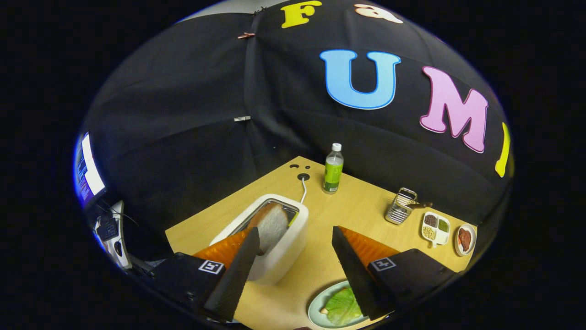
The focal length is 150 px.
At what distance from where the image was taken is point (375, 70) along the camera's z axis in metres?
0.382

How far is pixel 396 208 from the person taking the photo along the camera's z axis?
38.6 cm

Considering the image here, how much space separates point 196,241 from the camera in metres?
0.343

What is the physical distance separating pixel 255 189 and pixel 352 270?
0.555 metres

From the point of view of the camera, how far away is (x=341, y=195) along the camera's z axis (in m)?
0.557

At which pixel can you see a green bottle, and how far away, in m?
(333, 169), 0.497 m

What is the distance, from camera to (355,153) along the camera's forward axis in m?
0.634

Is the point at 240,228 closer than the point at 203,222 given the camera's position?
Yes

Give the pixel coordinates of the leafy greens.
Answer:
(342,306)

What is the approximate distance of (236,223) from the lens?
0.836 feet

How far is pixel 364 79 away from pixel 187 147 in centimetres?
88.5

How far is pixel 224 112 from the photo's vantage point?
705 millimetres

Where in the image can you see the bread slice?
(271,225)

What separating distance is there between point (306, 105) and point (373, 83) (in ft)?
1.133

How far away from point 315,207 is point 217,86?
0.823 meters

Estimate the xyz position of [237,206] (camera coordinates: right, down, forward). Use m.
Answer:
(-0.217, 0.148, 0.506)

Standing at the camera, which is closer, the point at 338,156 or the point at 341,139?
the point at 338,156

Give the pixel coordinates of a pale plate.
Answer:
(316, 308)

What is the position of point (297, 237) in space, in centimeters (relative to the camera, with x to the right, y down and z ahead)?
(0.1, 13.5, 24.4)

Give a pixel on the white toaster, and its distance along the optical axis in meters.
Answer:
[284,252], 0.209 meters

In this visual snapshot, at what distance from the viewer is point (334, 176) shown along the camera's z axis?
512 millimetres

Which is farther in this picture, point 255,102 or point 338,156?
point 255,102

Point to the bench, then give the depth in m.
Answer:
[348, 206], 0.502 m
